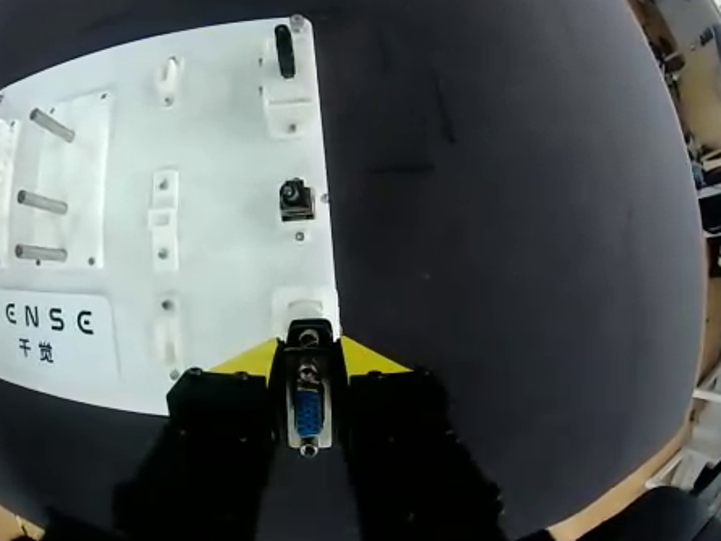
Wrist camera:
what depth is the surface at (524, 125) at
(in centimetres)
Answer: It's 21.4 cm away.
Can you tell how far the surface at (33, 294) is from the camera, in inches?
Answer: Roughly 6.0 in.
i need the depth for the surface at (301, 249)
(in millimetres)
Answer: Its depth is about 184 mm.
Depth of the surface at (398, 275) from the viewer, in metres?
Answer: About 0.200 m.
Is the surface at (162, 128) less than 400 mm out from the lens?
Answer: yes
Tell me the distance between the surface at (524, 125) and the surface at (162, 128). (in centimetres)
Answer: Looks like 24.8 cm.
